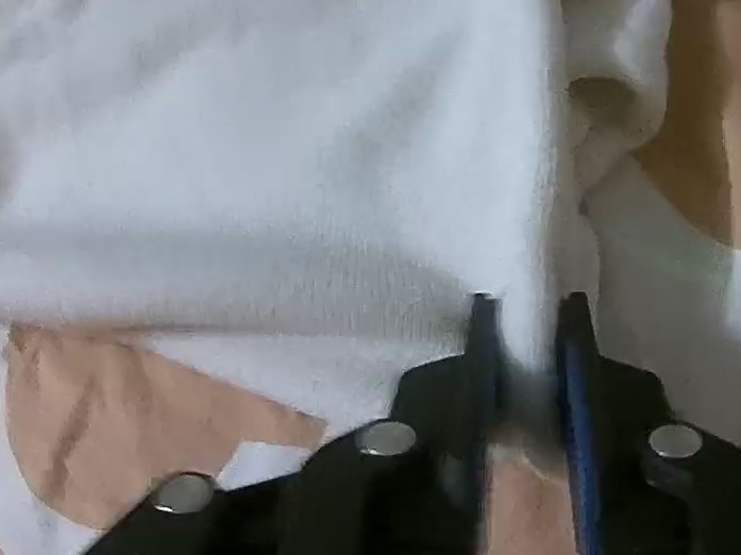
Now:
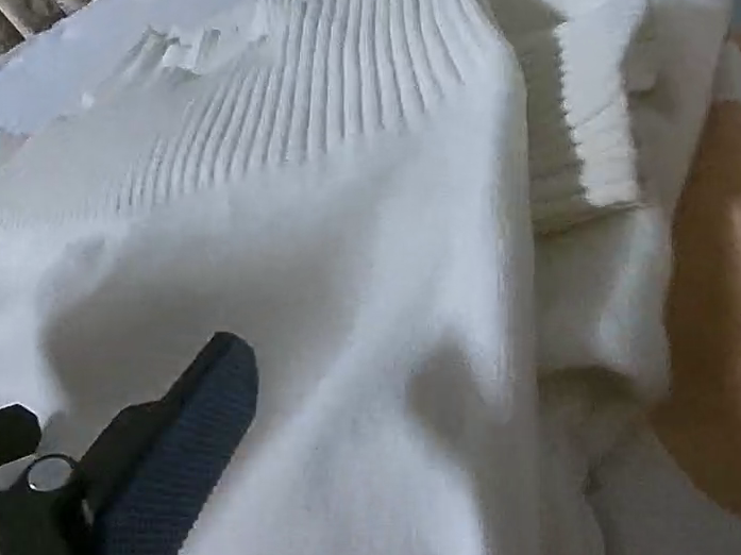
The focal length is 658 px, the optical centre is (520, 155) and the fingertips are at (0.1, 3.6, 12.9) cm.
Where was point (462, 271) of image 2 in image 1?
out of view
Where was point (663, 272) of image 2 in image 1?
[665, 28]
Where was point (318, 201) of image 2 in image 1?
out of view
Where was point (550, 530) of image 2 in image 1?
[560, 207]
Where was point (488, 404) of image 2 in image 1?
[512, 91]
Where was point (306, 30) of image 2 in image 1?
out of view
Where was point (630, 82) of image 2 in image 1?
out of view
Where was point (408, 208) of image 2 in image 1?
out of view
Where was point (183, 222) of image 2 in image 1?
out of view
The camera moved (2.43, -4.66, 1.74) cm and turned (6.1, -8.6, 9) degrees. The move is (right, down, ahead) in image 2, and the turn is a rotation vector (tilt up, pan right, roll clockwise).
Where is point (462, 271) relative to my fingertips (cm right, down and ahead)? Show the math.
Match in image 1: out of view, so can't triangulate
Depth ≈ 14.3 cm
Right of the camera = (x - centre x) · depth / focal length = (462 - 520) · 14.3 / 658 = -1.3 cm
Down from the camera = (y - centre y) · depth / focal length = (271 - 155) · 14.3 / 658 = 2.5 cm
Offset = (right, down, depth) - fingertips = (-1.3, 2.5, 14.3) - (0.1, 3.6, 12.9) = (-1.4, -1.1, 1.4) cm
Would the fingertips close on that exact spot? no
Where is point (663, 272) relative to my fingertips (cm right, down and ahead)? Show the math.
Match in image 1: (665, 28)
Lens distortion: small
Corrected for the turn = (665, 28) rotated by (-6.1, 8.6, -9) degrees = (752, 66)
Shift in y = 66 - 272 = -206 px
Pixels from centre = 66 - 155 = -89 px
Depth = (focal length · move down - pixels from centre · move ahead) / shift = (658 · (-4.66) - (-89) · 1.74) / (-206) = (-3066.28 - (-154.86)) / (-206) = -2911.42 / (-206) = 14.1 cm
Right of the camera = (x - centre x) · depth / focal length = (663 - 520) · 14.1 / 658 = 3.1 cm
Down from the camera = (y - centre y) · depth / focal length = (272 - 155) · 14.1 / 658 = 2.5 cm
Offset = (right, down, depth) - fingertips = (3.1, 2.5, 14.1) - (0.1, 3.6, 12.9) = (3.0, -1.1, 1.2) cm
Would the fingertips close on that exact spot? maybe
